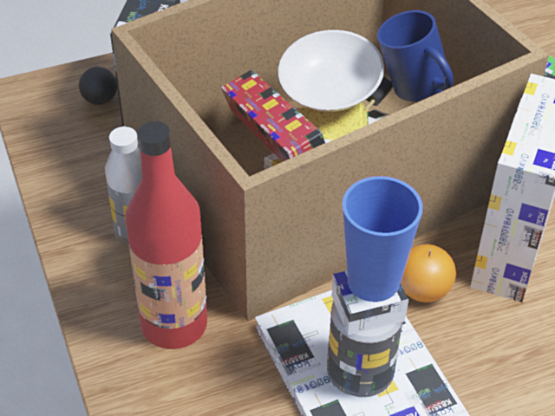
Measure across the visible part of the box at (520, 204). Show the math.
Physical span ≈ 25.6 cm
Edges: (500, 295), (548, 79)
Apparent span = √((548 - 500)² + (295 - 79)²) = 221 px
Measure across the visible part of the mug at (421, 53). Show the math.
Physical span ≈ 6.7 cm
Edges: (386, 65), (442, 47)
Apparent span = √((442 - 386)² + (65 - 47)²) = 59 px
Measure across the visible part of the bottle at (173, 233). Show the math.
Physical span ≈ 7.3 cm
Edges: (129, 240), (200, 230)
Apparent span = √((200 - 129)² + (240 - 230)²) = 72 px
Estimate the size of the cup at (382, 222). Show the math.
Physical span ≈ 12.5 cm
Edges: (382, 177), (382, 301)
Apparent span = 301 - 177 = 124 px
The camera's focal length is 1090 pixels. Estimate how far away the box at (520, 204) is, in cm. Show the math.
Distance from the camera = focal length · physical span / apparent span = 1090 · 25.6 / 221 = 126.3 cm
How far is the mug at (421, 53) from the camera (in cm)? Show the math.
Distance from the camera = focal length · physical span / apparent span = 1090 · 6.7 / 59 = 123.8 cm
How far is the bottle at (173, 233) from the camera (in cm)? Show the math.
Distance from the camera = focal length · physical span / apparent span = 1090 · 7.3 / 72 = 110.5 cm
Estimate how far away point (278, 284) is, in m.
1.233
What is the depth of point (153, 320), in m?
1.188
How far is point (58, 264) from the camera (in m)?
1.302
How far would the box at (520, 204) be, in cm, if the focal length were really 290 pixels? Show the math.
Distance from the camera = focal length · physical span / apparent span = 290 · 25.6 / 221 = 33.6 cm
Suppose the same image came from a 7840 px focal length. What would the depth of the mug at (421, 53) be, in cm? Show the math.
Distance from the camera = focal length · physical span / apparent span = 7840 · 6.7 / 59 = 890.3 cm
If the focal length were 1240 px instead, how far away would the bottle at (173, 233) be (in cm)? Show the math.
Distance from the camera = focal length · physical span / apparent span = 1240 · 7.3 / 72 = 125.7 cm
